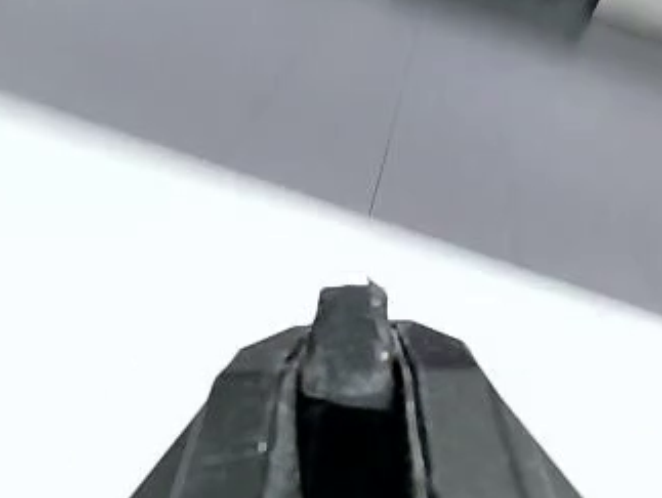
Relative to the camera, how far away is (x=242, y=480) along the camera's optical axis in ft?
0.202

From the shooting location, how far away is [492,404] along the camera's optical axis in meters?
0.068

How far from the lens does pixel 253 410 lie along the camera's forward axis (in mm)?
71

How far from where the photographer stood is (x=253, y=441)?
0.217ft

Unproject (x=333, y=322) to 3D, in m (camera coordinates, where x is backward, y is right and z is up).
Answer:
(-0.087, 0.000, -0.010)

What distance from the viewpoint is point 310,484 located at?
7.5 centimetres

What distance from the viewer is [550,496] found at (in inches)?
2.25

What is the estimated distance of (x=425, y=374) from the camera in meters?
0.074

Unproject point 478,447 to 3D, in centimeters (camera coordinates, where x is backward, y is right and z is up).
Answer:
(-6.2, 1.5, -2.1)

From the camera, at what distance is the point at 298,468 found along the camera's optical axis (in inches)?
2.85

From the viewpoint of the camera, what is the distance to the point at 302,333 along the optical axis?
0.090 m
